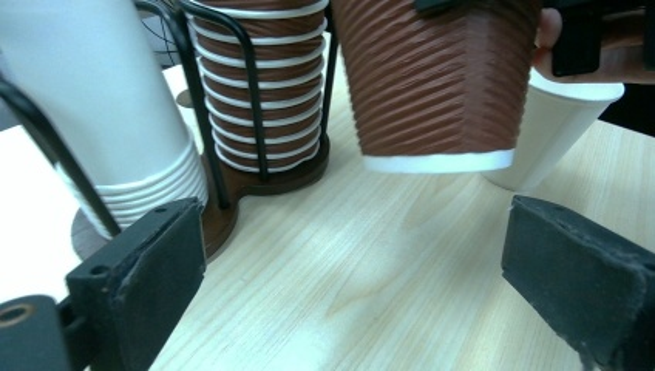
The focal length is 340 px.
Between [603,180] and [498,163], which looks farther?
[603,180]

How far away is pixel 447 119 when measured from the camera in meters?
0.112

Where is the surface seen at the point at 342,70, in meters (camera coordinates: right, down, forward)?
(0.019, -0.145, 0.420)

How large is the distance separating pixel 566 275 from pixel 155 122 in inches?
7.16

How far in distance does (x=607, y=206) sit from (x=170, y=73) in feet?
1.510

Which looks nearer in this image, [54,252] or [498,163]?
[498,163]

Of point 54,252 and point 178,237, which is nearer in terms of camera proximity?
point 178,237

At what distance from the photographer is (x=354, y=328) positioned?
0.190m

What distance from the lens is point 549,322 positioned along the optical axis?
76mm

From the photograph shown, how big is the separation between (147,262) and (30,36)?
126 mm

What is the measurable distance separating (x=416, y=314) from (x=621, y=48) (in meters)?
0.166

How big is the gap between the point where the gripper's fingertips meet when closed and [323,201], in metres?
0.146

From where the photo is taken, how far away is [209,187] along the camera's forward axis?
0.244 m

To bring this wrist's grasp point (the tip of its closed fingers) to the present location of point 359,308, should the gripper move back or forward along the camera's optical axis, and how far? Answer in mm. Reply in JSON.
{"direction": "forward", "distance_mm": 85}

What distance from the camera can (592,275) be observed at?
0.211 ft

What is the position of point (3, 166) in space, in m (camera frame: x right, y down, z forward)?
(-0.266, -0.016, 0.274)

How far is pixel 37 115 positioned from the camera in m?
0.125

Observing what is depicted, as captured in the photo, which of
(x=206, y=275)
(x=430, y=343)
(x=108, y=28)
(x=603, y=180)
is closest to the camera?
(x=108, y=28)

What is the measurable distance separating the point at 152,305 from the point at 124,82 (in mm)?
127

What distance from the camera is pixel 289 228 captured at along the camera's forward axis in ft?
0.786

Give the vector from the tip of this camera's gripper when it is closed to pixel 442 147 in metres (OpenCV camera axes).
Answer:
(0.030, -0.021, 0.002)

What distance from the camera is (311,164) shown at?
0.889ft

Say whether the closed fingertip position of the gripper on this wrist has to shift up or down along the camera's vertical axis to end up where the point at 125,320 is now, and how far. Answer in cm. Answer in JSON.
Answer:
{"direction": "down", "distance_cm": 1.7}

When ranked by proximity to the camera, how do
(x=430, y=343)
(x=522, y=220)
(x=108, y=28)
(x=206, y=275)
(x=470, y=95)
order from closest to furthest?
(x=522, y=220) → (x=470, y=95) → (x=108, y=28) → (x=430, y=343) → (x=206, y=275)

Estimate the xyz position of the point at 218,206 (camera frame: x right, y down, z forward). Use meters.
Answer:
(-0.076, 0.014, 0.234)

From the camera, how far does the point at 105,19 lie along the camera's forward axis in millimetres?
140

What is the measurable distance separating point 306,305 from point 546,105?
20.0 centimetres
